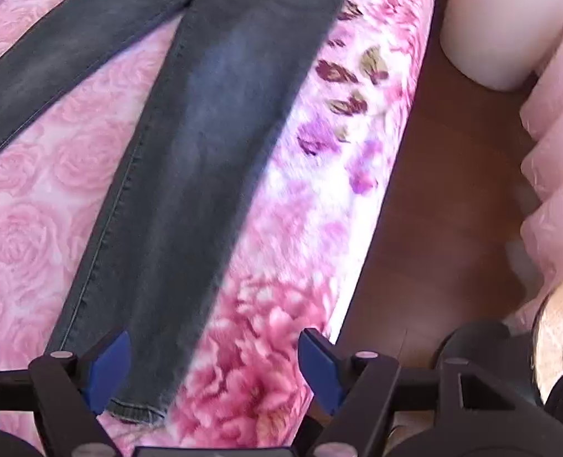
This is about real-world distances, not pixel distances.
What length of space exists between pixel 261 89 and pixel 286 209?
0.174 meters

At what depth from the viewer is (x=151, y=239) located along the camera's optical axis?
0.419 meters

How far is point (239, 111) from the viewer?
19.62 inches

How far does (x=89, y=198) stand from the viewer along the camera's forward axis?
0.459 metres

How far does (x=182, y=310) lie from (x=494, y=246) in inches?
36.14

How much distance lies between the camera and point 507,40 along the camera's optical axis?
101.9 centimetres

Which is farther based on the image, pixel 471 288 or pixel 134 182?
pixel 471 288

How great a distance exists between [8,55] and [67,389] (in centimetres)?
74.2

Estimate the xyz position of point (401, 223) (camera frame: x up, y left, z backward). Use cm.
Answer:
(1.5, -30.6, -102.3)

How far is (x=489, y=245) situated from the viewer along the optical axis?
1.010 m

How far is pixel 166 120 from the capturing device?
19.06 inches

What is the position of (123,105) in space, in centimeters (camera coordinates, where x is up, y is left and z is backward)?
(17.3, 21.3, -52.1)

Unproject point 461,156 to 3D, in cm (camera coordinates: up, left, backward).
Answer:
(21.1, -52.8, -110.7)

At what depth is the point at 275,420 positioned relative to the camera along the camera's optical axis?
0.355m

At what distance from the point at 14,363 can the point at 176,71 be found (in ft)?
1.386

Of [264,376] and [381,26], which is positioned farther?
[381,26]

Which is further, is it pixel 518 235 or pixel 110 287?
pixel 518 235

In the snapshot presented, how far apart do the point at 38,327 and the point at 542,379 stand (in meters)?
0.687

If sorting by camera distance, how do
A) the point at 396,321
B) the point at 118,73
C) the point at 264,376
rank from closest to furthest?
the point at 264,376
the point at 118,73
the point at 396,321

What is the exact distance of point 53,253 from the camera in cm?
42.5

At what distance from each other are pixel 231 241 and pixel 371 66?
335 mm

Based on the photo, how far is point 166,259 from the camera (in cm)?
41.0

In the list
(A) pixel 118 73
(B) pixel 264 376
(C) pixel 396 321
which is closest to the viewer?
(B) pixel 264 376
